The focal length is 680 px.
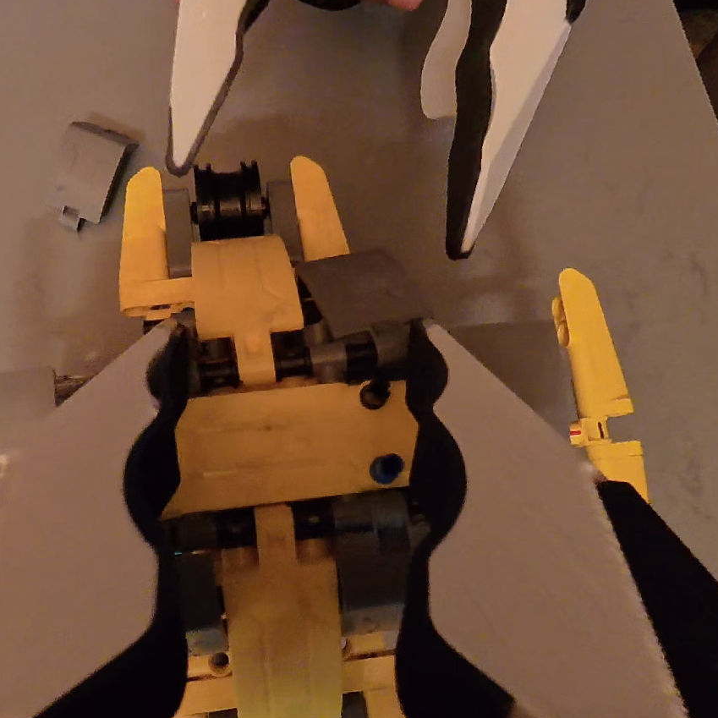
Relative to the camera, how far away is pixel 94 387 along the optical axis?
0.108 m

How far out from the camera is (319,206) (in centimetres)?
20.9

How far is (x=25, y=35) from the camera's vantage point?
295 mm

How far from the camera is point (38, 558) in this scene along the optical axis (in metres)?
0.076

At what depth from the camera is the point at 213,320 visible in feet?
0.496

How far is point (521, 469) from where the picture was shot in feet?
0.317

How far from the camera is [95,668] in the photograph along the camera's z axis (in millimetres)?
64

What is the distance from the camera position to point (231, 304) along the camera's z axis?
0.506 feet
